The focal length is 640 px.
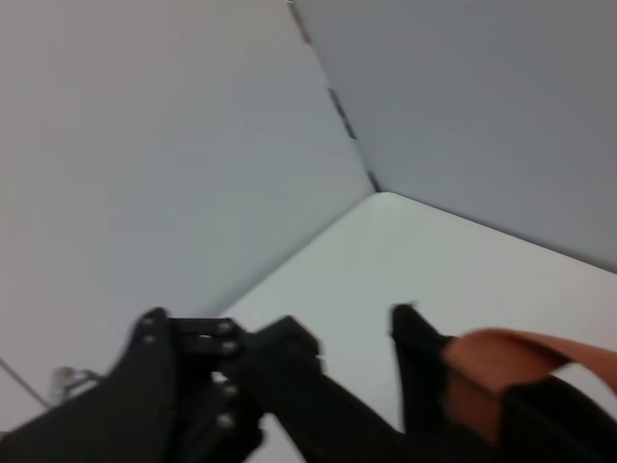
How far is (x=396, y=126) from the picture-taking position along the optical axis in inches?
23.38

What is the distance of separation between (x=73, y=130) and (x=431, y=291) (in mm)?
337

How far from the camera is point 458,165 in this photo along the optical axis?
1.800 feet

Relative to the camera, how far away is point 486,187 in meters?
0.535

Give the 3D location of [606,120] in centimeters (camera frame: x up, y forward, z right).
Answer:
(6.5, 37.7, 17.6)

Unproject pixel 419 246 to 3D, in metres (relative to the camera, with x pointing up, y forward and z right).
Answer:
(-0.014, 0.599, 0.104)

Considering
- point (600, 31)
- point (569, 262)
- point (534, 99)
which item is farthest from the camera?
point (569, 262)

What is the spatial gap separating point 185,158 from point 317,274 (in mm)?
172

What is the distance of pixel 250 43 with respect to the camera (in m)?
0.614

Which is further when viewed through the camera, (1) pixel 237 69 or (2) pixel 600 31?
(1) pixel 237 69

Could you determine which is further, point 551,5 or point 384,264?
point 384,264

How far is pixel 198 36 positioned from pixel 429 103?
0.729 feet

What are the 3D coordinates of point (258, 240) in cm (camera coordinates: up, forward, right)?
(-1.0, 67.9, -5.3)

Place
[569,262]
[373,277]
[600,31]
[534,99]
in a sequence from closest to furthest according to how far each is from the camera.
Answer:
[600,31] < [534,99] < [569,262] < [373,277]

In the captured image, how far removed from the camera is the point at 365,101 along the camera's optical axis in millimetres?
614

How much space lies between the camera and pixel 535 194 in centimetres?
48.5

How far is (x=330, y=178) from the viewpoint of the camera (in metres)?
0.703

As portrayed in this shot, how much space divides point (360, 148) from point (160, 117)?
220 millimetres

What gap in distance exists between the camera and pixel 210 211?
2.109 ft

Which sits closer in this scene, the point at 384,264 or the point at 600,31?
the point at 600,31

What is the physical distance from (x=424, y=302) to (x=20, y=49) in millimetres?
386

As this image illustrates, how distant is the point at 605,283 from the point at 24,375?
1.667ft

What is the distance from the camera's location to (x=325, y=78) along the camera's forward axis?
2.175 ft
